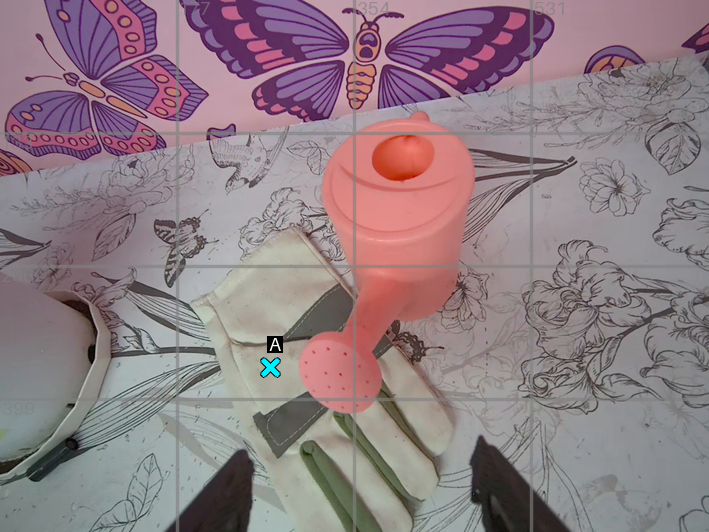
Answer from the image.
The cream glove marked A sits 19.7 cm from the gripper's fingertips.
